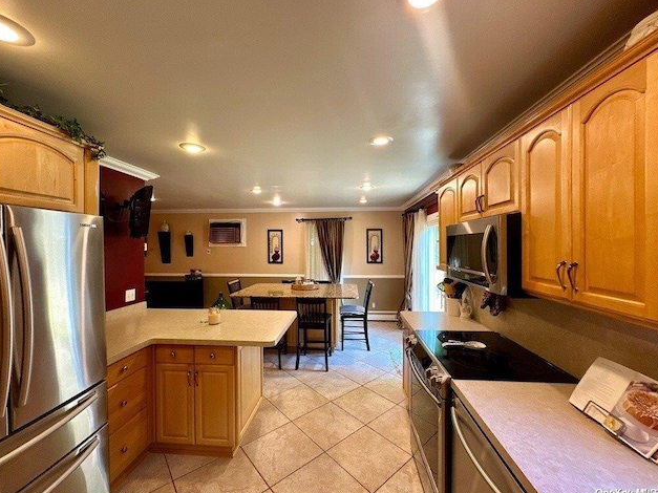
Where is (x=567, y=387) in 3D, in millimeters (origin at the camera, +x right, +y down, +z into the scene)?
(1101, 653, 1247)

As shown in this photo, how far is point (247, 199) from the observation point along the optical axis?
5.16 metres

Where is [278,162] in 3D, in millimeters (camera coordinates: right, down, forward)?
(-515, -861, 2750)

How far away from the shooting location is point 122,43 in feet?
3.66

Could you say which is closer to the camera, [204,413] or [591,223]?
[591,223]

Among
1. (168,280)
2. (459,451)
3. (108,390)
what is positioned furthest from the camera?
(168,280)

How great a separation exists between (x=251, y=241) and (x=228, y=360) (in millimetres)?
4556

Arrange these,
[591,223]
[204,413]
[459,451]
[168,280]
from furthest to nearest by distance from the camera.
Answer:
[168,280] > [204,413] > [459,451] > [591,223]

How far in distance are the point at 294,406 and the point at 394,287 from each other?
3.81m

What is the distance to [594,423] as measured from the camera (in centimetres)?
100

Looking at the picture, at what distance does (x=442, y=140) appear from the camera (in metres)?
2.19

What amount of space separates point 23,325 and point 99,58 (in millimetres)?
1199

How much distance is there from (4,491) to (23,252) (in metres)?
0.96

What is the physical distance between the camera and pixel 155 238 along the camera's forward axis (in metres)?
6.46

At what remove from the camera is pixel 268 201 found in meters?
5.38

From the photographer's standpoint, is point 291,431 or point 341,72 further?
point 291,431

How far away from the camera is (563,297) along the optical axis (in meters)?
1.11

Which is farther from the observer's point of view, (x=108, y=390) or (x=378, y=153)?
(x=378, y=153)

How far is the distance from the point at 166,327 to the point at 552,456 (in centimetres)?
248

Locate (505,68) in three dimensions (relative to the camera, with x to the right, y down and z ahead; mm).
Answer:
(833, -841, 1280)

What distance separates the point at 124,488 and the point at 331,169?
10.1 ft

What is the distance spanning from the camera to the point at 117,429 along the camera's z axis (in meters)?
1.73

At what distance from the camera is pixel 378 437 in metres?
2.21
